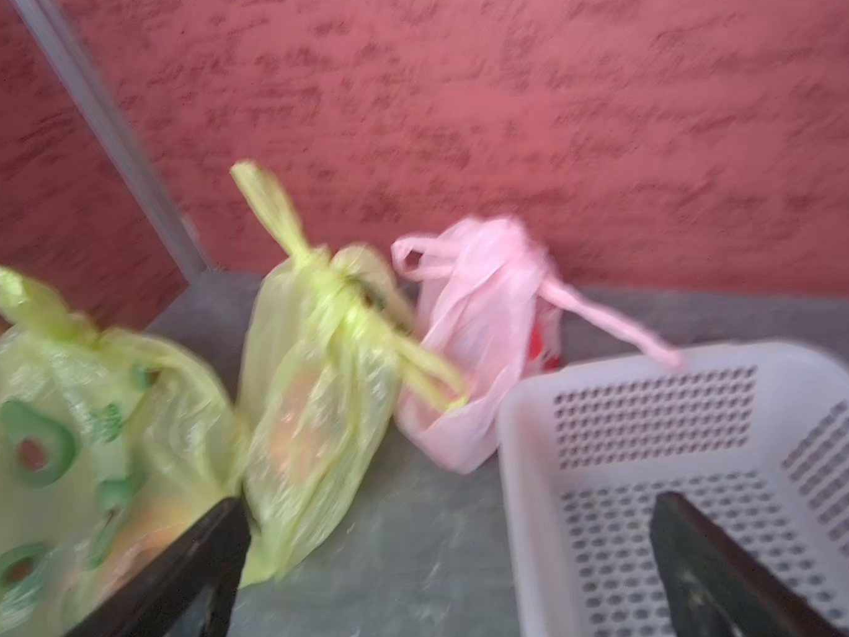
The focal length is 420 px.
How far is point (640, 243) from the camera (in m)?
0.54
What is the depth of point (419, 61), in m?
0.48
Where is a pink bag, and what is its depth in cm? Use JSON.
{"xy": [493, 290], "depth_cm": 37.2}
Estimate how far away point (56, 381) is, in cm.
33.5
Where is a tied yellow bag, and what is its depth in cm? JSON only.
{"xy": [332, 355], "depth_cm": 34.7}
